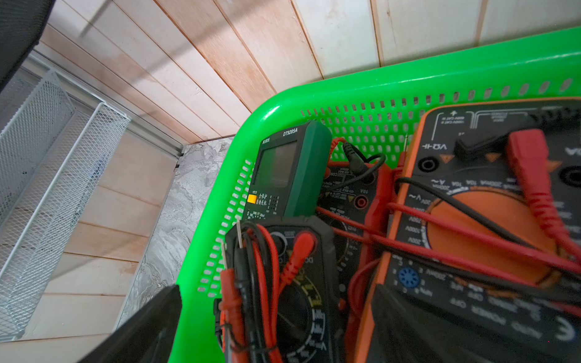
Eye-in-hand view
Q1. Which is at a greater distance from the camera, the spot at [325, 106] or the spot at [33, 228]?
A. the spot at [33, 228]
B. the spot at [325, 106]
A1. A

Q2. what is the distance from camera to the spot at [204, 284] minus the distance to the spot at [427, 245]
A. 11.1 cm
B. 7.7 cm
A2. B

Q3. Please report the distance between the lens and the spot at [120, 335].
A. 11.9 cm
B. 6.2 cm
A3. B

